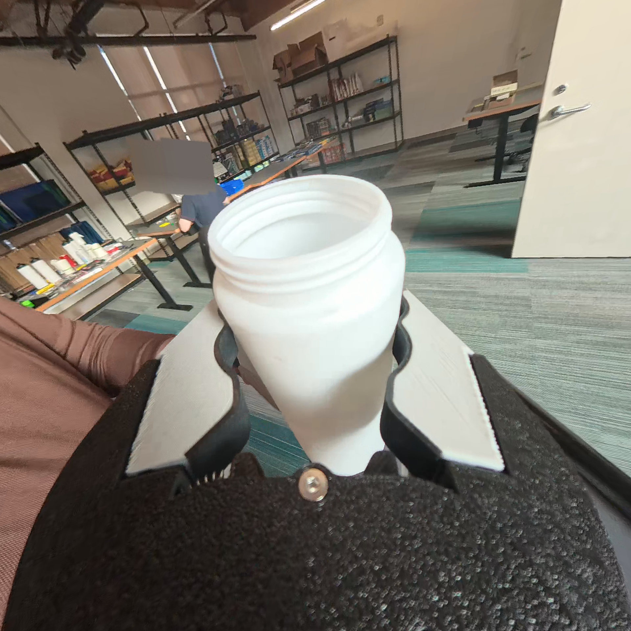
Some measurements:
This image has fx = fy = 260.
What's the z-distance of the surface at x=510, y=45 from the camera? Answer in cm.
From the lens, the surface at x=510, y=45 is about 443.6 centimetres away.
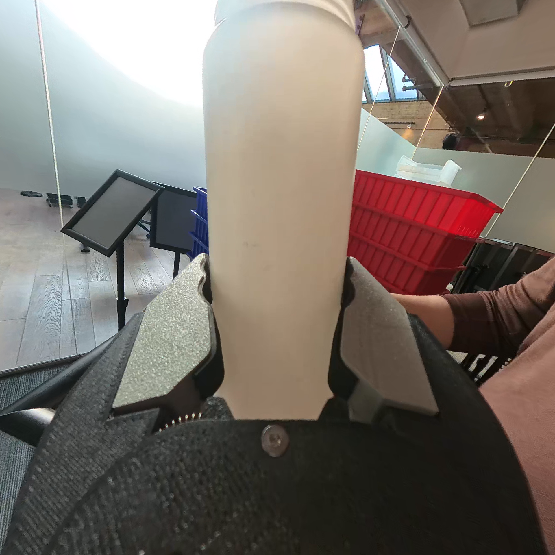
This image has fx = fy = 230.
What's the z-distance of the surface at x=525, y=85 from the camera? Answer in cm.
From the lens, the surface at x=525, y=85 is about 322.0 centimetres away.
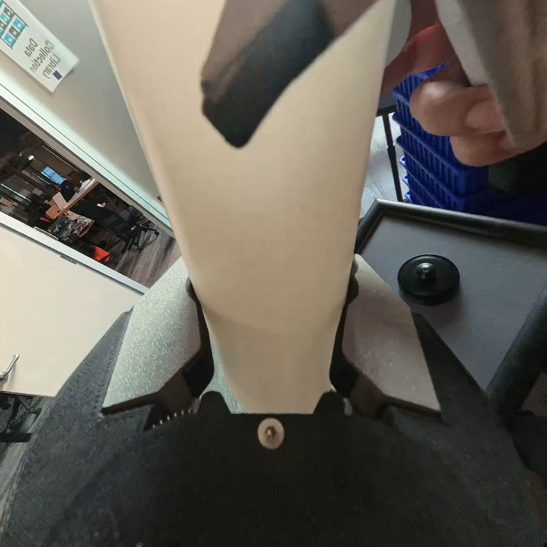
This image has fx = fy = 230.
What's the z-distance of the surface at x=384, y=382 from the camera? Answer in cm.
From the lens, the surface at x=384, y=382 is about 6.4 centimetres away.
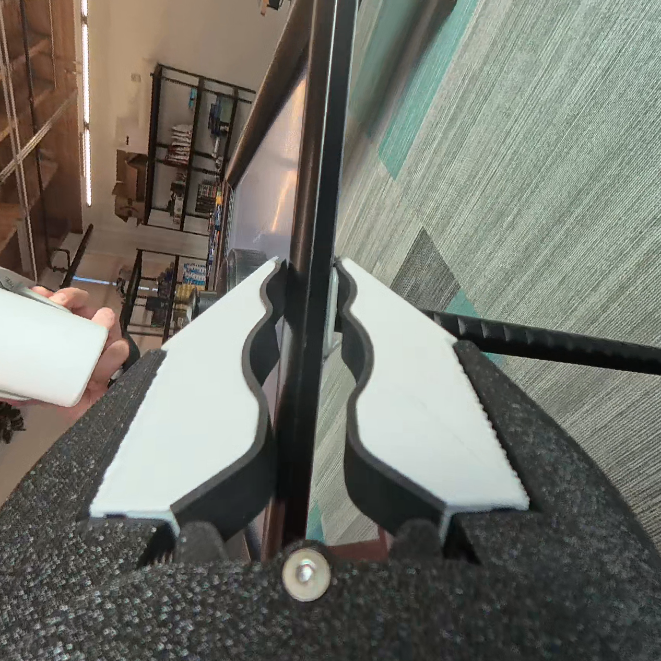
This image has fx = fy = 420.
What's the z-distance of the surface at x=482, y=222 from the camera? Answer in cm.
From the lens, the surface at x=482, y=222 is about 159.4 centimetres away.
